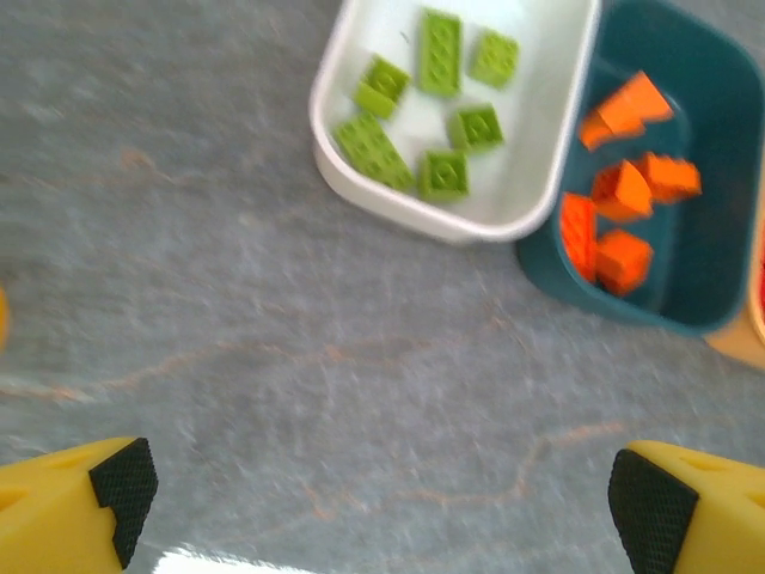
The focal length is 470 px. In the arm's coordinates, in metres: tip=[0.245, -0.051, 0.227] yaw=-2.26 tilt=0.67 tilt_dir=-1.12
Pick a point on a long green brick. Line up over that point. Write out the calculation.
Long green brick: pixel (439, 29)
Spot straight below the gripper: (279, 391)
Offset right in the image ≈ 0.113 m
Offset up in the image ≈ 0.265 m
Image right, in the arm's axes = (cos(yaw), sin(yaw)) = (cos(-2.26), sin(-2.26)) = (-0.636, -0.772)
Image up, in the arm's axes = (-sin(yaw), cos(yaw)) = (0.772, -0.636)
Move = offset right × image right + offset up × image up = 0.113 × (-0.636, -0.772) + 0.265 × (0.772, -0.636) = (0.133, -0.256) m
Goal = tip + move = (0.245, -0.051) + (0.133, -0.256) = (0.378, -0.307) m
Distance to move = √(0.133² + (-0.256)²) = 0.288 m
Already lined up (within 0.02 m)? 0.288 ≥ 0.02, so no
